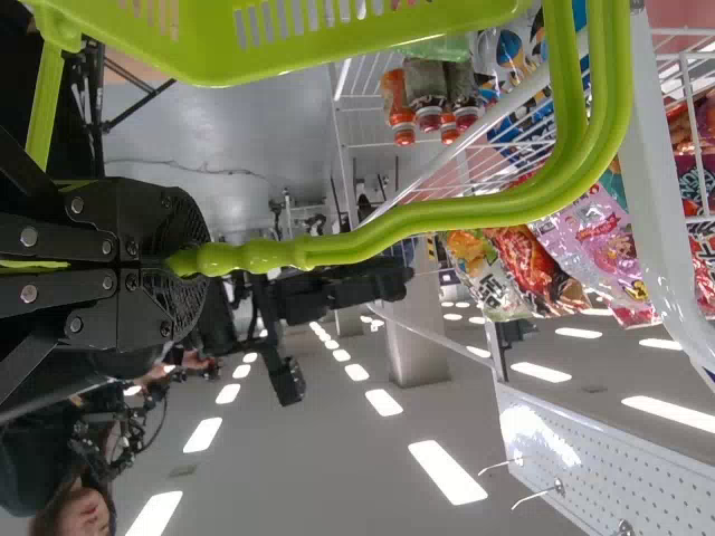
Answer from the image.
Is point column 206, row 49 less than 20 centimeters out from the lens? No
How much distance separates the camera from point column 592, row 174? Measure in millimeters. 129 millimeters
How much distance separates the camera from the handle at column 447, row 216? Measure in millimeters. 147 millimeters
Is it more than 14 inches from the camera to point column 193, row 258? No
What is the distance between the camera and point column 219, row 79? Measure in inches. 10.6 inches
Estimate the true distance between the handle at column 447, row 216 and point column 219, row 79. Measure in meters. 0.194 meters
